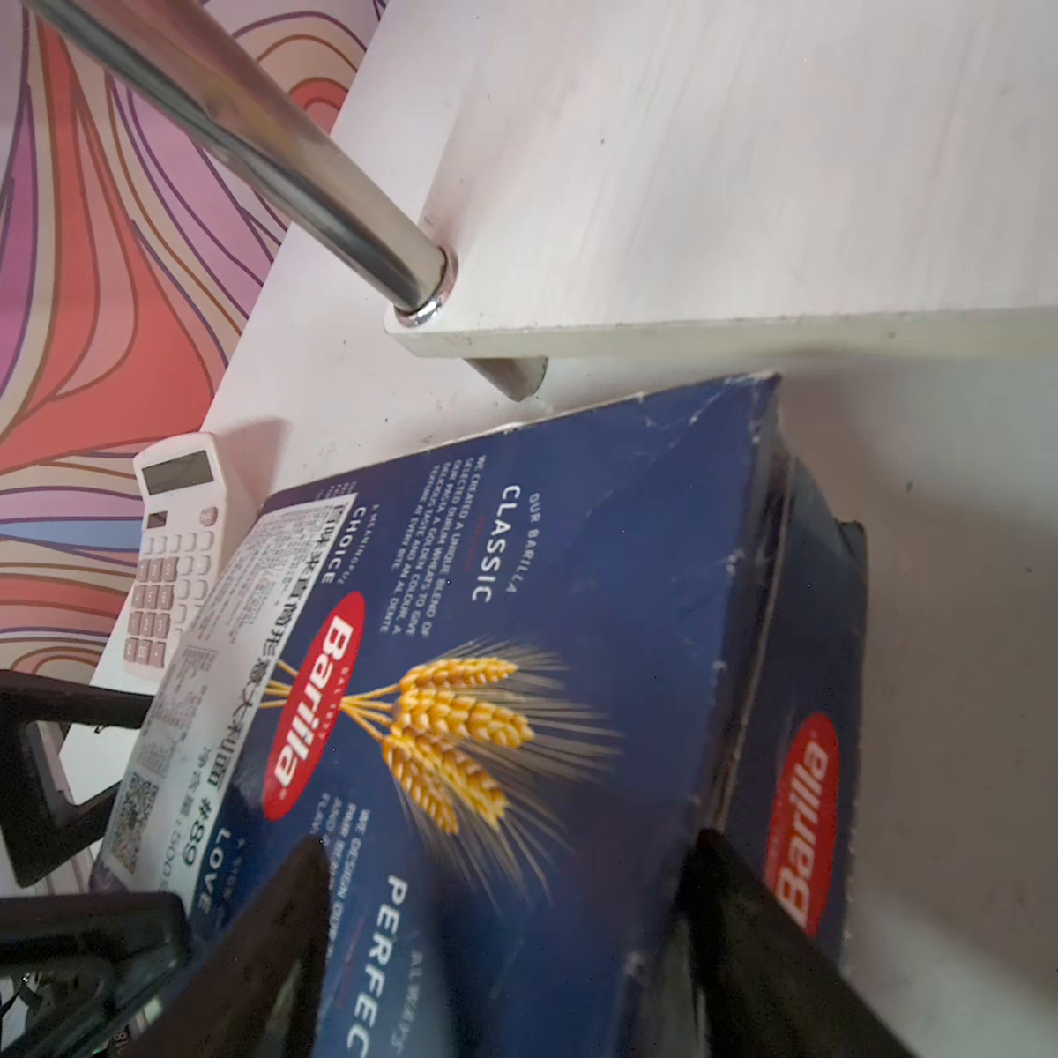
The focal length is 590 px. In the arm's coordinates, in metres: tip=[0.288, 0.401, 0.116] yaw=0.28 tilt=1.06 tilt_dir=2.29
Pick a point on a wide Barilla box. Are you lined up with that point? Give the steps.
Wide Barilla box: pixel (516, 663)
Where the gripper would land, going straight down: (515, 865)
Gap right in the picture ≈ -0.005 m
Gap up in the picture ≈ 0.033 m
Picture right, in the arm's axes = (cos(yaw), sin(yaw)) = (cos(0.28), sin(0.28)) = (0.961, 0.276)
Picture up, in the arm's axes = (-sin(yaw), cos(yaw)) = (-0.276, 0.961)
Move = gap right × picture right + gap up × picture up = -0.005 × (0.961, 0.276) + 0.033 × (-0.276, 0.961) = (-0.014, 0.030) m
Goal = tip + move = (0.288, 0.401) + (-0.014, 0.030) = (0.274, 0.431) m
Distance to move = √((-0.014)² + 0.030²) = 0.033 m
Lined up (within 0.02 m)? 0.033 ≥ 0.02, so no
